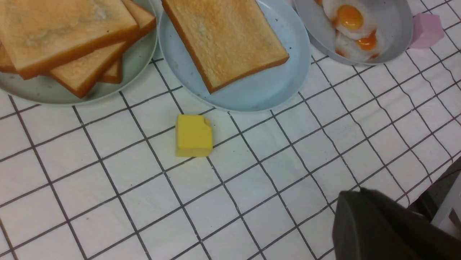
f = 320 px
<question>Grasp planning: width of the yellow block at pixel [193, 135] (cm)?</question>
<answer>about 3.6cm</answer>
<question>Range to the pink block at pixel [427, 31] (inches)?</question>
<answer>about 17.8in</answer>
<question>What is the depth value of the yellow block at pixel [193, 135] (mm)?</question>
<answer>about 320mm</answer>
